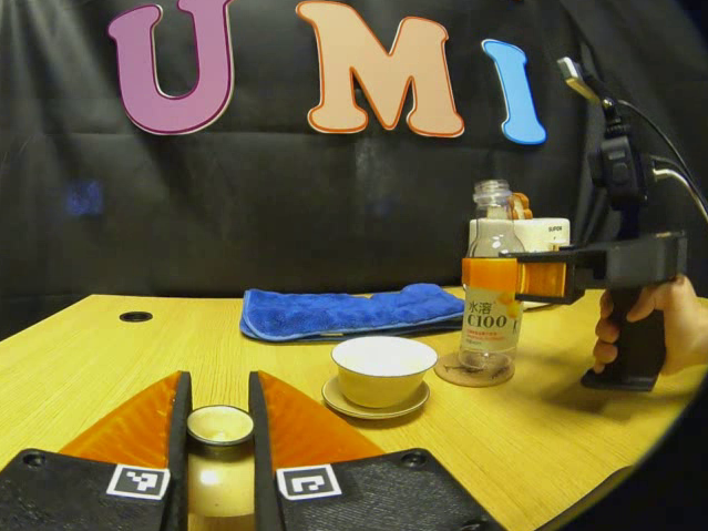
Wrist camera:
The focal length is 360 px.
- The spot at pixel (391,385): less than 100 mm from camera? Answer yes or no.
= No
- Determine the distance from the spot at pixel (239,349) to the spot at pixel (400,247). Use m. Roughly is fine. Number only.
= 0.41
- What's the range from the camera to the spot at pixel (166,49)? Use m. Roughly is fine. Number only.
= 0.46
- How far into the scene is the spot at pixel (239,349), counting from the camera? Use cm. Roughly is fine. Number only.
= 41
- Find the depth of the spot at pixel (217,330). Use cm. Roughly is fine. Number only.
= 46
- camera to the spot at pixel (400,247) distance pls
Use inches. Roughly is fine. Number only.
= 28
